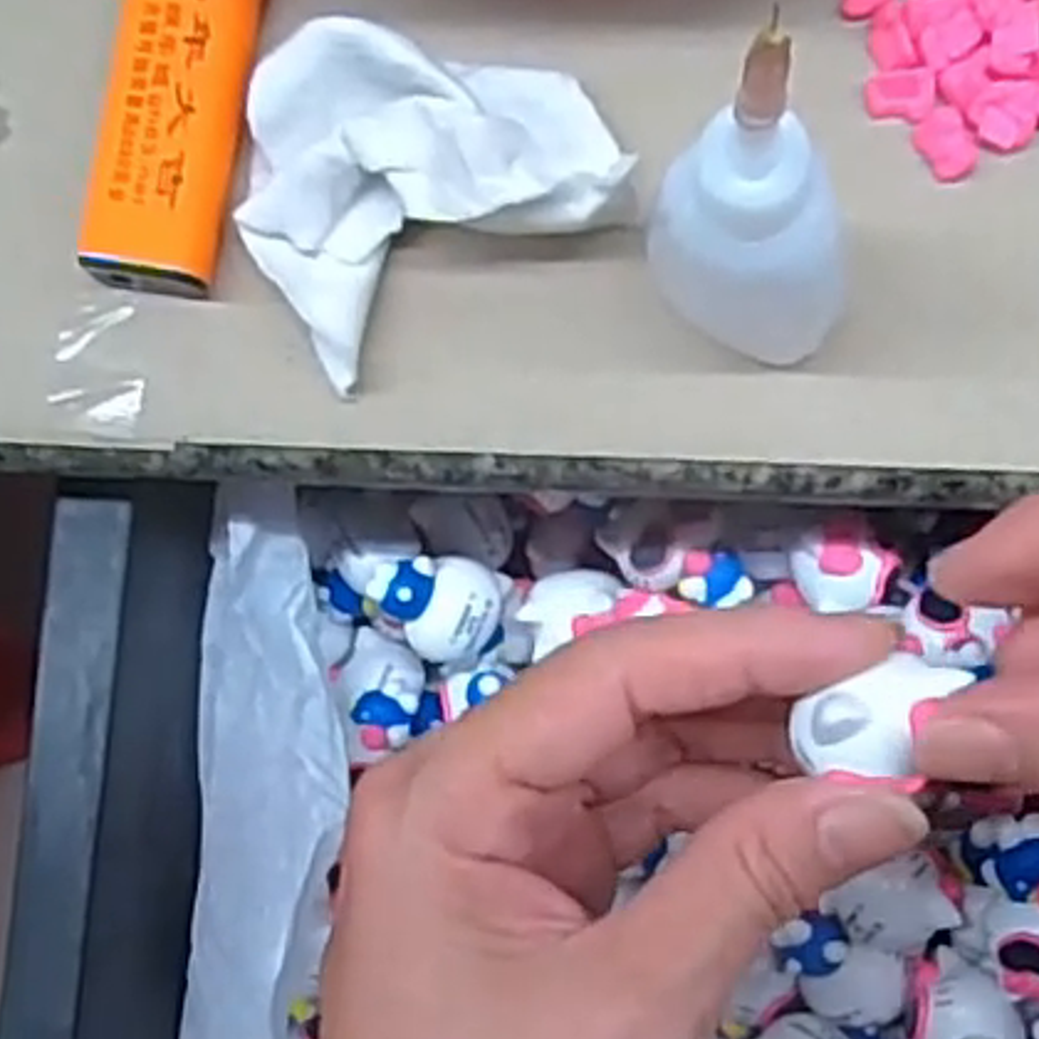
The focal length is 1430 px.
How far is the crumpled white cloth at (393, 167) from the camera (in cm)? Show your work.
Opposite edges: (264, 278), (570, 76)
Real size ≈ 6.6 cm
Apparent size = √((570 - 264)² + (278 - 76)²) = 367 px
Distance = focal length × real size / apparent size = 1430 × 6.6 / 367 = 25.7 cm
